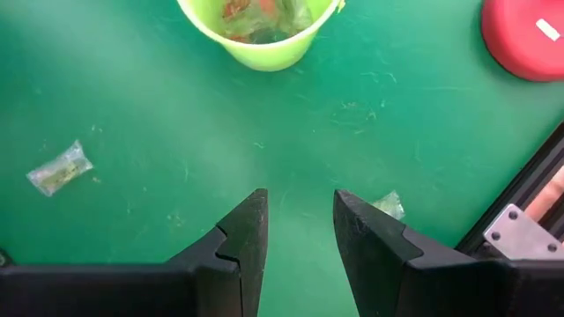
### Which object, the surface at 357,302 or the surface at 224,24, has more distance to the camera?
Between the surface at 224,24 and the surface at 357,302, the one that lies farther from the camera is the surface at 224,24.

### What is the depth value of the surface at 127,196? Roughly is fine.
Seen from the camera, the surface at 127,196 lies at a depth of 35 cm.

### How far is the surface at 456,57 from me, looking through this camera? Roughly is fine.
The surface at 456,57 lies at roughly 34 cm from the camera.

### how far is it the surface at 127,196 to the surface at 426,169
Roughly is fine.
distance from the surface at 127,196 to the surface at 426,169 is roughly 37 cm

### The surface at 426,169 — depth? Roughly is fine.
The surface at 426,169 is at a depth of 34 cm.

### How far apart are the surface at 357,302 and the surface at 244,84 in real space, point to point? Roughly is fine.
The surface at 244,84 lies at a distance from the surface at 357,302 of about 31 cm.

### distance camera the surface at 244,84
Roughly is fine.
In this image, the depth of the surface at 244,84 is roughly 35 cm.

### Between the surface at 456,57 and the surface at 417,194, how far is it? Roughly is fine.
A string stretched from the surface at 417,194 to the surface at 456,57 would measure 17 cm.

